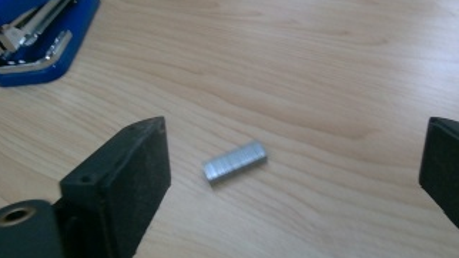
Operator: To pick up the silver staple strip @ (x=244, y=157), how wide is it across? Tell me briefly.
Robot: The silver staple strip @ (x=244, y=157): about 14 mm.
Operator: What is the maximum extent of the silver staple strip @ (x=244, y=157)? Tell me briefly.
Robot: Around 36 mm long.
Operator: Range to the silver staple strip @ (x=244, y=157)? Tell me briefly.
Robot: Around 180 mm.
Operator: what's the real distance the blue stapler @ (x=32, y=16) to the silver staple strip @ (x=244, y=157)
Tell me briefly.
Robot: Straight line: 234 mm.
